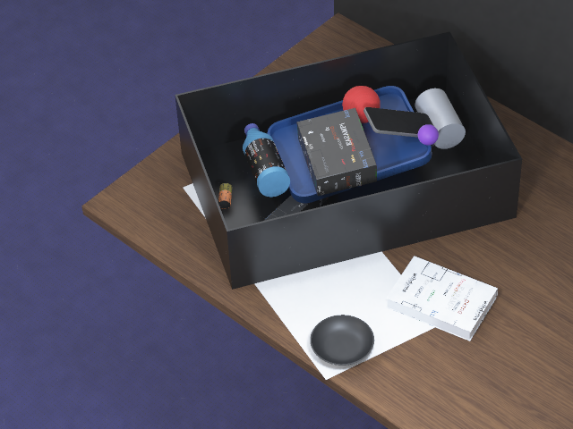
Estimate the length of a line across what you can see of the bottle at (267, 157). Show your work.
True size ~ 6.5 cm
Edges: (249, 166), (278, 153)
Size in pixels = sqrt((278 - 249)**2 + (166 - 153)**2) = 32 px
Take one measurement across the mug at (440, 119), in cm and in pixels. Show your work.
True size ~ 13.2 cm
Edges: (428, 89), (451, 146)
Size in pixels = sqrt((451 - 428)**2 + (146 - 89)**2) = 61 px
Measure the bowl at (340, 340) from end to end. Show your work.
True size ~ 12.0 cm
Edges: (310, 340), (373, 340)
Size in pixels = 373 - 310 = 63 px
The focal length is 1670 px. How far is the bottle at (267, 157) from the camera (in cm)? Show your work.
Distance from the camera = focal length * true size / size in pixels = 1670 * 6.5 / 32 = 339.2 cm
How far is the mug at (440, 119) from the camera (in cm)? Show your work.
Distance from the camera = focal length * true size / size in pixels = 1670 * 13.2 / 61 = 361.4 cm
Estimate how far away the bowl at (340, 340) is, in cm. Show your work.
Distance from the camera = focal length * true size / size in pixels = 1670 * 12.0 / 63 = 318.1 cm
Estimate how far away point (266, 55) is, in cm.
514.0
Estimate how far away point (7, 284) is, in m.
4.545
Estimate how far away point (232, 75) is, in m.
5.085
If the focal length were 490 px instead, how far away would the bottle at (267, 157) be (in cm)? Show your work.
Distance from the camera = focal length * true size / size in pixels = 490 * 6.5 / 32 = 99.5 cm
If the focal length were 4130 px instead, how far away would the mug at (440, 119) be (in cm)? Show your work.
Distance from the camera = focal length * true size / size in pixels = 4130 * 13.2 / 61 = 893.7 cm
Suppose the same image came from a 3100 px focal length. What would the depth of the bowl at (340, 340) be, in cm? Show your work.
Distance from the camera = focal length * true size / size in pixels = 3100 * 12.0 / 63 = 590.5 cm
